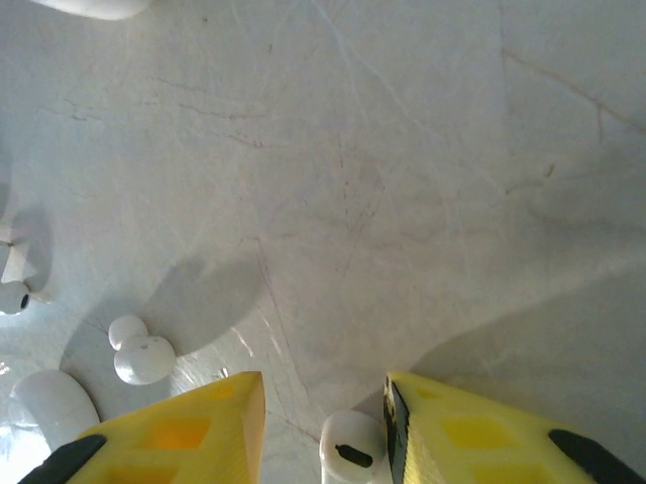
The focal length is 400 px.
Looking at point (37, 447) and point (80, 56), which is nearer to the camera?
point (80, 56)

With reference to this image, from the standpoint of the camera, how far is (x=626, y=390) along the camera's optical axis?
0.225 feet

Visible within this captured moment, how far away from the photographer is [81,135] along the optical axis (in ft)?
0.435

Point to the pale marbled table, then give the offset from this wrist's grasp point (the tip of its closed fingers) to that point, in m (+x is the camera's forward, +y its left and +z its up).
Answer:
(404, 151), offset (-0.014, -0.016, 0.053)

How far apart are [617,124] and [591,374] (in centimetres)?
4.3

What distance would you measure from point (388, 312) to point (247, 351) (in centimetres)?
4.8

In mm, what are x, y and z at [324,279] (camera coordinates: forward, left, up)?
(96, -2, -9)

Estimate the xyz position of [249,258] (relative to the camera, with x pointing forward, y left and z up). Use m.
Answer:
(0.106, 0.018, -0.004)

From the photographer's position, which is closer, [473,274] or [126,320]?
[473,274]

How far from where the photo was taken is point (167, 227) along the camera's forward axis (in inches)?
4.76

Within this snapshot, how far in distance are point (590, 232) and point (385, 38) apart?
0.166 ft

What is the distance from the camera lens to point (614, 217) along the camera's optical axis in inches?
2.51

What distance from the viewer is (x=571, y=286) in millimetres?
69

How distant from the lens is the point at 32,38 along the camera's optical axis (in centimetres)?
13.4

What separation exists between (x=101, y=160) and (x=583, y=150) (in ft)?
0.436

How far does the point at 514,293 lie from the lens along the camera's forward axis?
0.244 feet

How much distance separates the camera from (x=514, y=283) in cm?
7.4

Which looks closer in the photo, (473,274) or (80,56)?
(473,274)
